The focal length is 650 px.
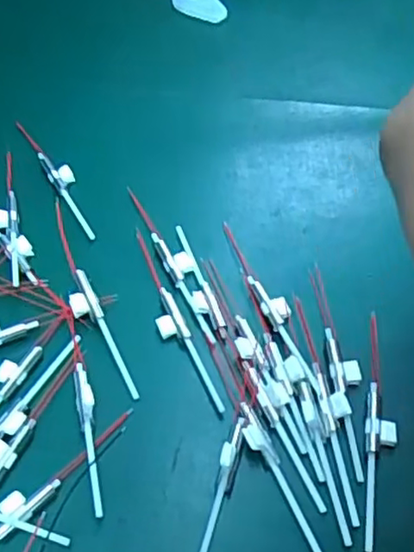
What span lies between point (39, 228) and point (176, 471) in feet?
0.402

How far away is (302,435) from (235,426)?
0.077 feet

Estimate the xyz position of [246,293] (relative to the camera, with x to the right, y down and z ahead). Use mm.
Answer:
(16, 7, 262)

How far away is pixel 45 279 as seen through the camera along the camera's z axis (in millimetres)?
266

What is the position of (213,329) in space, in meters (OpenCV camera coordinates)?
(0.002, 0.021, 0.252)

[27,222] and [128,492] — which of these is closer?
[128,492]

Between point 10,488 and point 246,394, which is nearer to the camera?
point 10,488

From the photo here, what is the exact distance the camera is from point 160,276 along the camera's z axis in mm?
268

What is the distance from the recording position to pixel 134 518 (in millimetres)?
208

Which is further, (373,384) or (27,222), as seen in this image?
(27,222)

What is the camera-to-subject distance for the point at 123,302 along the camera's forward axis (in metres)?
0.259

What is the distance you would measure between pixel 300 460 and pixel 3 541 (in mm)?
102

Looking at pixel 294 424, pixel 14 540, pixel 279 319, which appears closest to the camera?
pixel 14 540

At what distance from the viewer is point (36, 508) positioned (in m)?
0.204

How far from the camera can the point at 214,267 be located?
0.271 metres

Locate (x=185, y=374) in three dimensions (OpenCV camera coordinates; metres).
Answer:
(-0.008, 0.037, 0.241)

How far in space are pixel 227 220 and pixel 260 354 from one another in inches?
2.84

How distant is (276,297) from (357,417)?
0.059m

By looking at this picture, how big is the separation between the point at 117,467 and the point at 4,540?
43mm

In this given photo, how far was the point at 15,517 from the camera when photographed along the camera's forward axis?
0.660 feet

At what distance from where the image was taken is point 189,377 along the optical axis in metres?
0.240

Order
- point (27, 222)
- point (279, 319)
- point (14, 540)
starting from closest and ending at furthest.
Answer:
point (14, 540) → point (279, 319) → point (27, 222)

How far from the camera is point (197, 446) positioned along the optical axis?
8.80 inches
